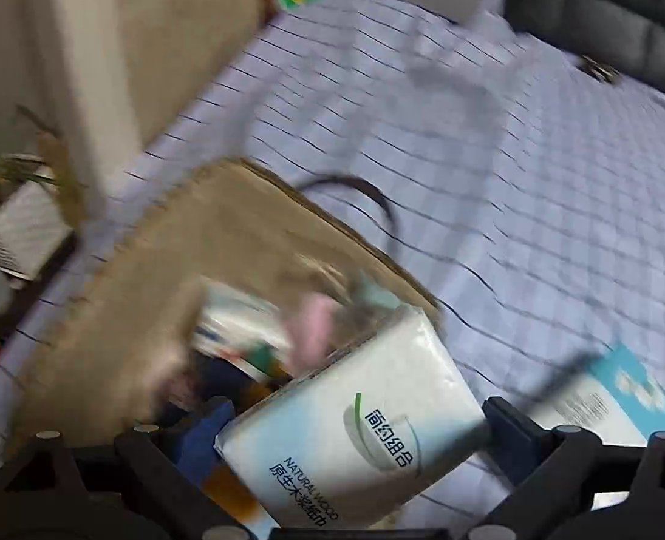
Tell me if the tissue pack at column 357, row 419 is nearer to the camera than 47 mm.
Nope
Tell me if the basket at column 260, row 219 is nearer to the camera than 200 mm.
Nope
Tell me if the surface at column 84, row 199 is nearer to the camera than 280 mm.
Nope
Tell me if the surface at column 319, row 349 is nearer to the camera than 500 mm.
Yep
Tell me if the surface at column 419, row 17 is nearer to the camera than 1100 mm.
Yep
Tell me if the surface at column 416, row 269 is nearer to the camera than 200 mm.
Nope
